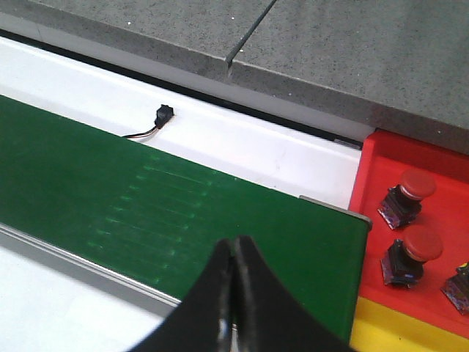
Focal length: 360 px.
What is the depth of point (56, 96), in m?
0.57
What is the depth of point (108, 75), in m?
0.61
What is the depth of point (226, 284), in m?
0.09
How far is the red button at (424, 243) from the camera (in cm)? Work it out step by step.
True span ≈ 3.6 cm
Edge pixels: (403, 243), (442, 243)
Span in the image = 442 - 403 = 39 px
Depth = focal length · true span / span in the image = 360 · 3.6 / 39 = 33.2 cm
